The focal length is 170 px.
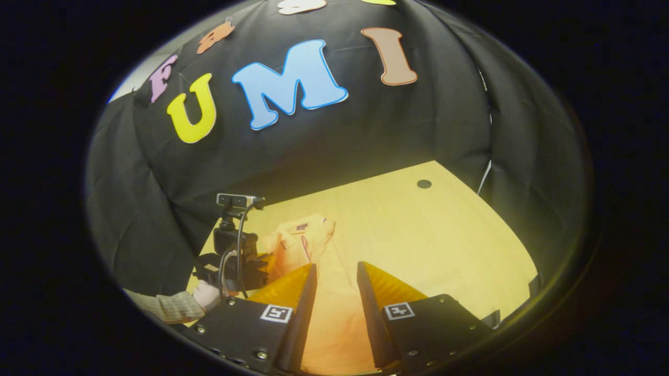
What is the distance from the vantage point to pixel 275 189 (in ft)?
2.236

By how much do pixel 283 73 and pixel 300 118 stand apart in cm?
21.0

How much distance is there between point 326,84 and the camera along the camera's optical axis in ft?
1.490

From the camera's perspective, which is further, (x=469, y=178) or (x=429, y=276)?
(x=469, y=178)

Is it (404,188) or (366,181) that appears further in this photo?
(366,181)

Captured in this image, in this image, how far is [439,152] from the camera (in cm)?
60.9

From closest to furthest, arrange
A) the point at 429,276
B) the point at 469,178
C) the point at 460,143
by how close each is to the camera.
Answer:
1. the point at 429,276
2. the point at 460,143
3. the point at 469,178

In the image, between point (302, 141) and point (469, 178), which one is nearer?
point (302, 141)

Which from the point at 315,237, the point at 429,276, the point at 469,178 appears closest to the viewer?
the point at 429,276

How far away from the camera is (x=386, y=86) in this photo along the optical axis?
460 mm

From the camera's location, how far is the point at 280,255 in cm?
45.0

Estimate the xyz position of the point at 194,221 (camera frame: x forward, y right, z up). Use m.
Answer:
(0.760, -0.883, -0.205)

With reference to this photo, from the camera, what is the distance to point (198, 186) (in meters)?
0.641

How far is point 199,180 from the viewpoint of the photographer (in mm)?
625

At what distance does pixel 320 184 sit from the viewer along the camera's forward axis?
690 millimetres

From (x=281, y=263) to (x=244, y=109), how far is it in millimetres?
608

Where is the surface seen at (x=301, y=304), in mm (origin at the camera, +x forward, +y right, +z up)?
(79, -20, -78)

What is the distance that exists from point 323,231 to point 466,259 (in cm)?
41.2

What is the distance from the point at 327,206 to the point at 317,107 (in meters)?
0.402

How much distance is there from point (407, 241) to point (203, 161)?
860 millimetres

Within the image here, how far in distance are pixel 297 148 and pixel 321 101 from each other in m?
0.213

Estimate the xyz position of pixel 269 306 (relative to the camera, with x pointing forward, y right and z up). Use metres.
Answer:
(0.067, -0.036, -0.071)

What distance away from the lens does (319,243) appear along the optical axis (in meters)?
0.455
